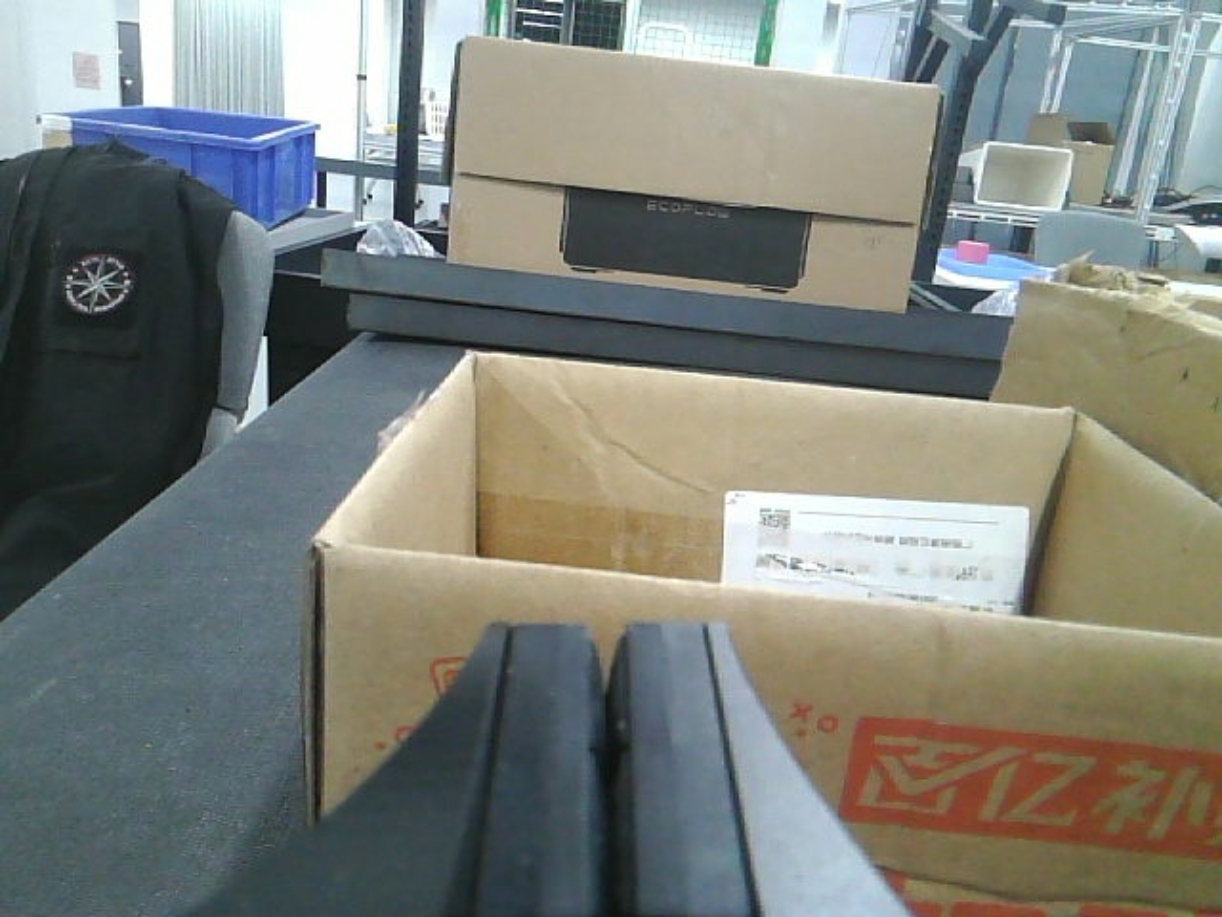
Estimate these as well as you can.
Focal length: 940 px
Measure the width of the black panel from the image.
approximately 79 millimetres
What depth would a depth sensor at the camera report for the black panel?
approximately 936 millimetres
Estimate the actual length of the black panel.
approximately 242 millimetres
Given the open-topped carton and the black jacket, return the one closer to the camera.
the open-topped carton
